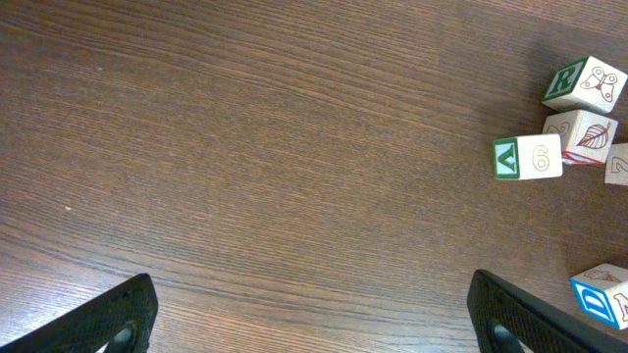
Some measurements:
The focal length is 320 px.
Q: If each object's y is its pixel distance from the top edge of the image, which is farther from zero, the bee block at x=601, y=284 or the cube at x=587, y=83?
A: the bee block
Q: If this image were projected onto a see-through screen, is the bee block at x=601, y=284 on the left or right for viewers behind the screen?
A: left
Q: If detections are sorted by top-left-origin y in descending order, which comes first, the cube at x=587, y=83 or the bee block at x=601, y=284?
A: the bee block
